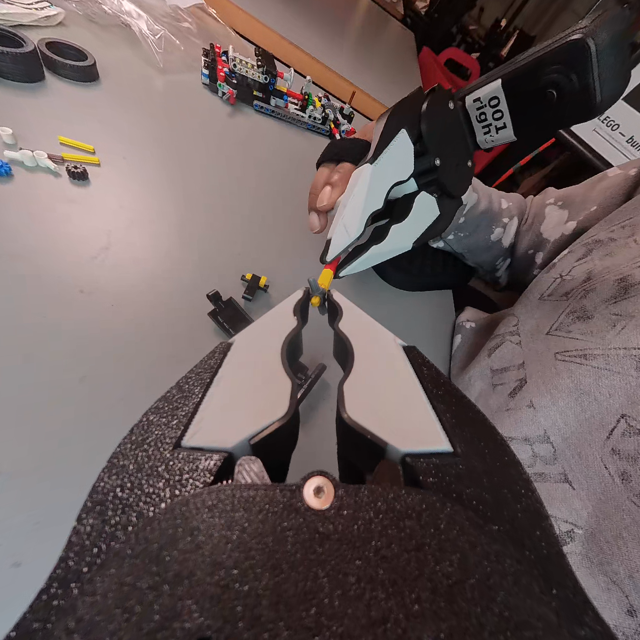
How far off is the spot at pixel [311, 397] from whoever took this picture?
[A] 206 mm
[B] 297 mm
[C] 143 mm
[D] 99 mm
[A] 206 mm

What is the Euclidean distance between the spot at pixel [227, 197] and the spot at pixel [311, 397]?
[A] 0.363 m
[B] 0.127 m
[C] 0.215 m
[C] 0.215 m

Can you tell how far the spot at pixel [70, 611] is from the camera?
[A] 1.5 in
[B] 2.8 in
[A] 1.5 in

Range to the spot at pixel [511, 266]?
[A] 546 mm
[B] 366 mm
[B] 366 mm

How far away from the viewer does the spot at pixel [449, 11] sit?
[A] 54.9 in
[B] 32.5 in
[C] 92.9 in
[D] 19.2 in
[C] 92.9 in

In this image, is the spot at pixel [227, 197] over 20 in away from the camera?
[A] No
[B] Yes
[A] No

